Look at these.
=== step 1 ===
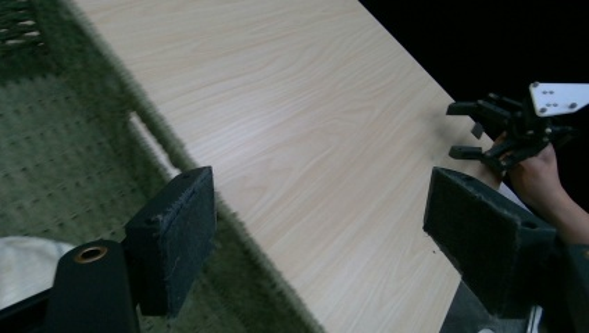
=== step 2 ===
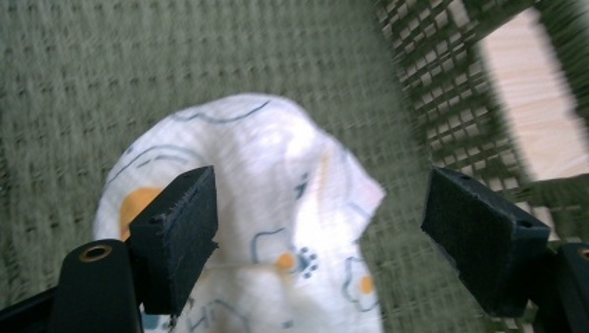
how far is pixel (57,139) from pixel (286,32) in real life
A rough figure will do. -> 6 in
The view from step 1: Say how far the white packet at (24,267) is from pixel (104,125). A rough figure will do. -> 4 in
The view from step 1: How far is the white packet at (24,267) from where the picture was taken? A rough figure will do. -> 8 in
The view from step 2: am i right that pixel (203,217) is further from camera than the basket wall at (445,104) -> No
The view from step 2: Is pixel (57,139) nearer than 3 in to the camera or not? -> No
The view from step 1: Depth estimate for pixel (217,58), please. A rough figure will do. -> 15 in
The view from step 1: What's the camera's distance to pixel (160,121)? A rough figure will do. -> 6 in
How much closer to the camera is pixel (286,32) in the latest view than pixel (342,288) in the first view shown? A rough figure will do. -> 3 in
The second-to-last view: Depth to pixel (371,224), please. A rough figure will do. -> 14 in
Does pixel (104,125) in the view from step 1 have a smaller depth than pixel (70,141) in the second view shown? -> No
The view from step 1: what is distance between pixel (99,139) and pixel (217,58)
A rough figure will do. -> 7 in
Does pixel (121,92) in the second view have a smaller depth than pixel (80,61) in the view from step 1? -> Yes
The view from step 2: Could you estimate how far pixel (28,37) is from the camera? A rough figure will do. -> 7 in
